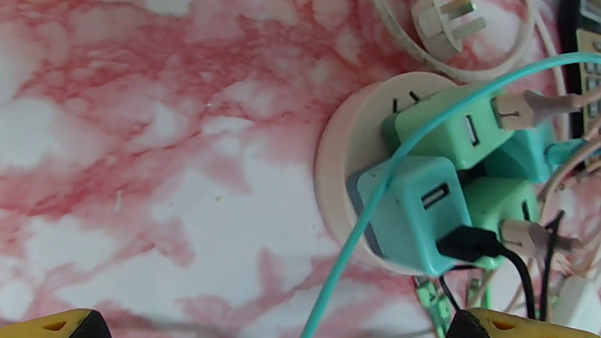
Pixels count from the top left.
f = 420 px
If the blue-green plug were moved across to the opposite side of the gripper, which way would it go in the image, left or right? Left.
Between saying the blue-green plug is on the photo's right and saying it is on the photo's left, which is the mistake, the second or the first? The second.
